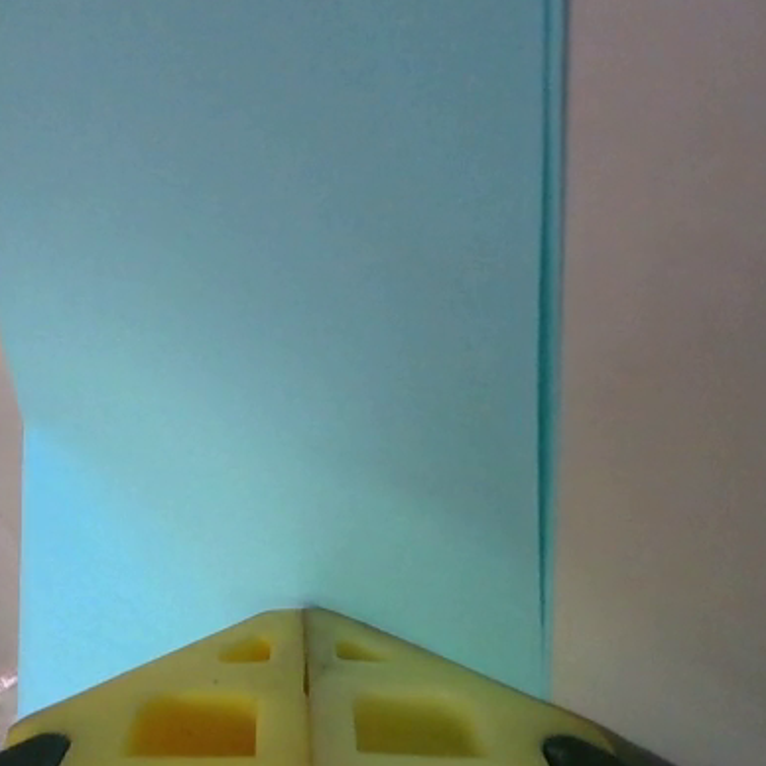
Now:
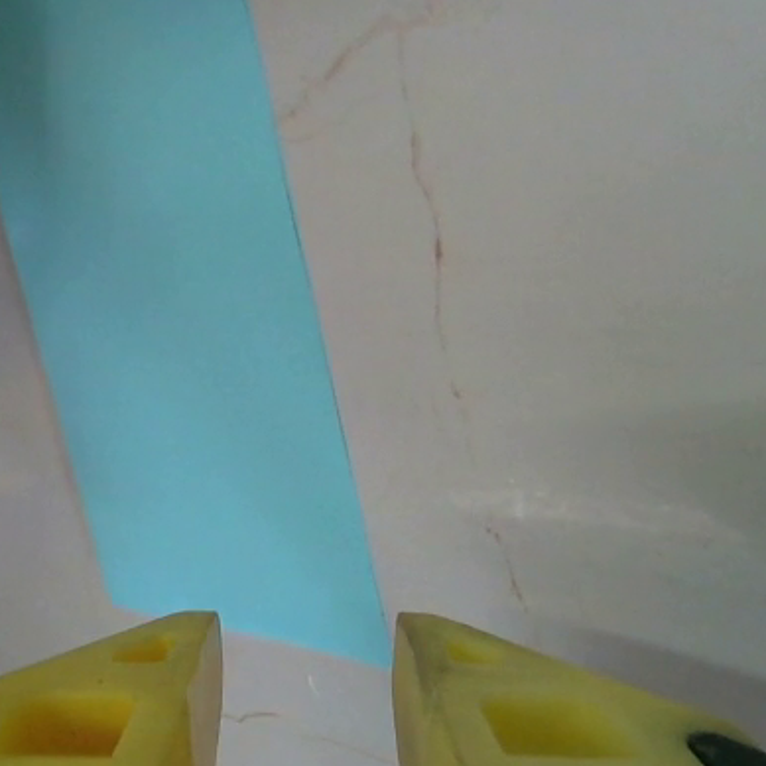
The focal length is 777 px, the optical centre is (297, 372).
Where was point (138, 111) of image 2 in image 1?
[295, 501]
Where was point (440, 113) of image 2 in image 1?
out of view
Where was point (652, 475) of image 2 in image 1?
out of view
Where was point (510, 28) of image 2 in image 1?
out of view
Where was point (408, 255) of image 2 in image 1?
out of view
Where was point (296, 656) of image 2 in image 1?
out of view
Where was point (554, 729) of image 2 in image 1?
on the gripper
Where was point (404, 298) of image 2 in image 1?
out of view
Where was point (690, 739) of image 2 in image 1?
on the gripper
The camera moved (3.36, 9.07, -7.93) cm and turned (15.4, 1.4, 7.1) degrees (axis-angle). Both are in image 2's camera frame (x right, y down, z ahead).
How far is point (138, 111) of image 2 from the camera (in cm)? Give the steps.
Same point in image 1: (295, 501)
Lens distortion: small
Without the rotation = (295, 501) rotated by (-15.4, -1.4, -7.1) degrees = (306, 731)
Shift in y = 731 - 111 = 620 px
Pixels from centre = 731 - 372 = 359 px
Depth = (focal length × move down - pixels from centre × move ahead) / shift = (777 × 9.07 - 359 × (-7.93)) / 620 = (7047.39 - (-2846.87)) / 620 = 9894.26 / 620 = 16.0 cm
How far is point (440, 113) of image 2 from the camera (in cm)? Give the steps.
Same point in image 1: out of view, so can't triangulate
Depth ≈ 11.5 cm
